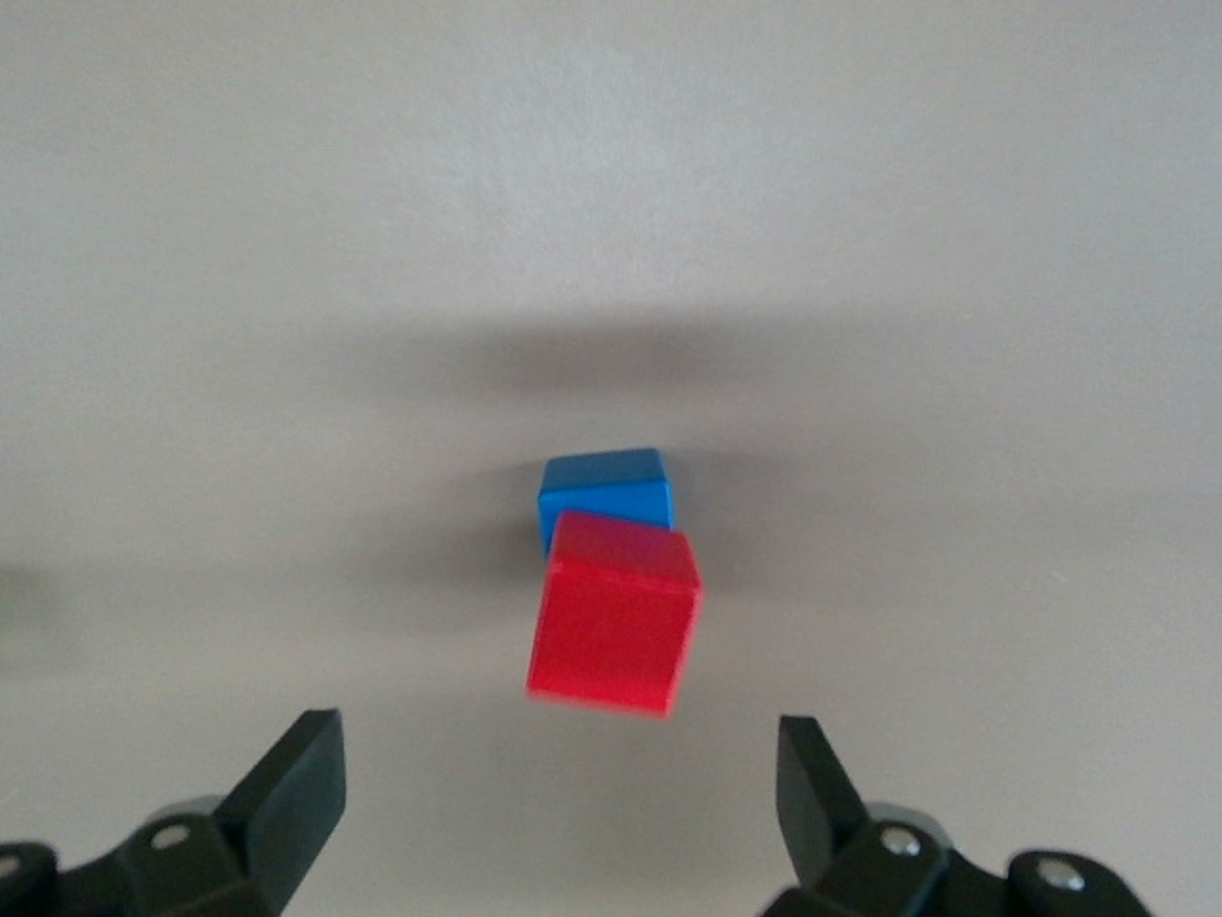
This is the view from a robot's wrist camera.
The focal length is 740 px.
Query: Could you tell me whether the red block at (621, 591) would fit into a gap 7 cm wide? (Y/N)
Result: Y
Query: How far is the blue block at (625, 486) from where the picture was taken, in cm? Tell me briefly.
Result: Measured from the camera, the blue block at (625, 486) is 28.8 cm away.
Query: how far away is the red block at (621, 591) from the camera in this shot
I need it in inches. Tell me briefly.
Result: Measured from the camera, the red block at (621, 591) is 9.5 in away.
